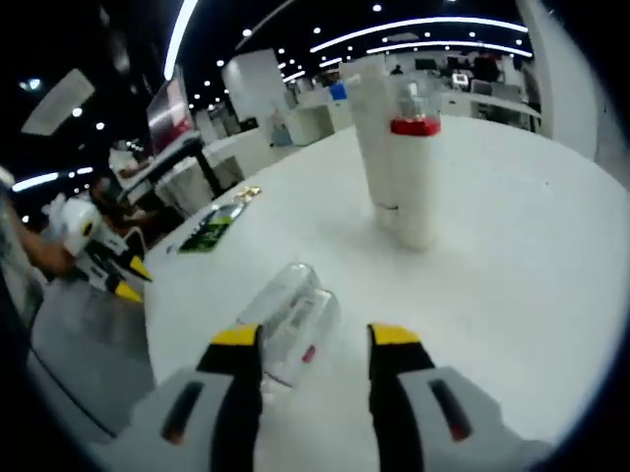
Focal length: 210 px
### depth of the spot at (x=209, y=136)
It's about 415.9 cm away.

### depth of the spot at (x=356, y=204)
It's about 29.2 cm away.

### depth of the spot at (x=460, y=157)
It's about 32.6 cm away.

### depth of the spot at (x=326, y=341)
It's about 15.0 cm away.

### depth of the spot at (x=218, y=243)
It's about 31.7 cm away.

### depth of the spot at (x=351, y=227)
It's about 25.4 cm away.

